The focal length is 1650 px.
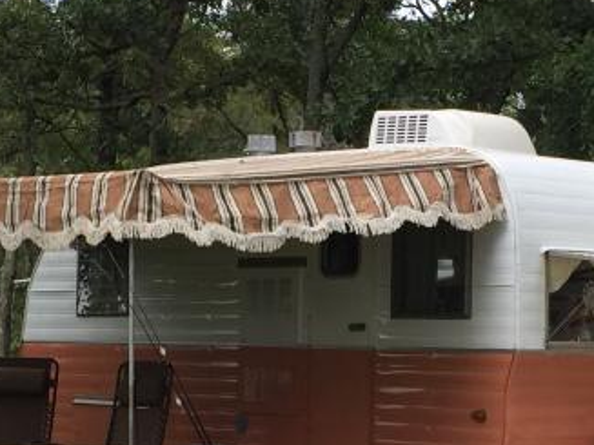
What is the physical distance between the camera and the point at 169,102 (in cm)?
2743

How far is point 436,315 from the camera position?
10342mm

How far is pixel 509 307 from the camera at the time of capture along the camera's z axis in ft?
32.6

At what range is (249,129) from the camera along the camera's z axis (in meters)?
34.0

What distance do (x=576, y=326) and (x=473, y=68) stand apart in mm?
10873

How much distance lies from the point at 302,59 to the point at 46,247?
15.0m

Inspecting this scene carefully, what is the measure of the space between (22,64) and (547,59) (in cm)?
806

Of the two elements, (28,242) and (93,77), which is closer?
(28,242)

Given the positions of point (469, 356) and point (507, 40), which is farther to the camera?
point (507, 40)

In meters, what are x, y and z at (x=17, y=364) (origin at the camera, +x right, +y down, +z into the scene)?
(-2.00, 1.01, 11.87)

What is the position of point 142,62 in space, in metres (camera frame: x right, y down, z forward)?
(-2.32, -2.40, 25.10)

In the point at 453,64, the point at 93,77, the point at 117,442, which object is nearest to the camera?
the point at 117,442

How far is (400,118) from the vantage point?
11422 millimetres

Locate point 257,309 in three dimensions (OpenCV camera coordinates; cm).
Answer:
(-28, 61, 1163)

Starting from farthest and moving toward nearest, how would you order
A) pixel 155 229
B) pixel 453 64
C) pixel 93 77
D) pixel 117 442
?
pixel 93 77 → pixel 453 64 → pixel 117 442 → pixel 155 229

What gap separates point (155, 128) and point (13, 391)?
1320 cm

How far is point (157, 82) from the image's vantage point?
24.4 m

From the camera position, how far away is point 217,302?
1195 cm

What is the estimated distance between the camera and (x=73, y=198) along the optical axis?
9560 mm

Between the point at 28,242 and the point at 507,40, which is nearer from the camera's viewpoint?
the point at 28,242

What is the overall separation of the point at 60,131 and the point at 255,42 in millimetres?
4176

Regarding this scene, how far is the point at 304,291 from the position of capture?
37.0 feet

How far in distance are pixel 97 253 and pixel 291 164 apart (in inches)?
107
